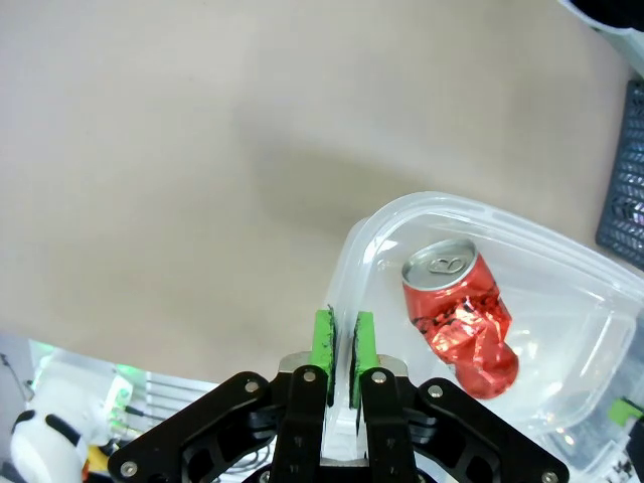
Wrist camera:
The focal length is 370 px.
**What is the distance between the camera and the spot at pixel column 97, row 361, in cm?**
50.4 centimeters

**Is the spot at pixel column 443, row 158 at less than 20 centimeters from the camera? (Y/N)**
N

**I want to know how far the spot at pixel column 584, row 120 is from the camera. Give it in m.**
0.388 meters

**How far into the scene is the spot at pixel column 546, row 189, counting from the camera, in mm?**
410 millimeters

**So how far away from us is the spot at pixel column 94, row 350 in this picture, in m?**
0.379 meters

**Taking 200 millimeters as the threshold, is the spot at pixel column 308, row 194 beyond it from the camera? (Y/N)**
Y

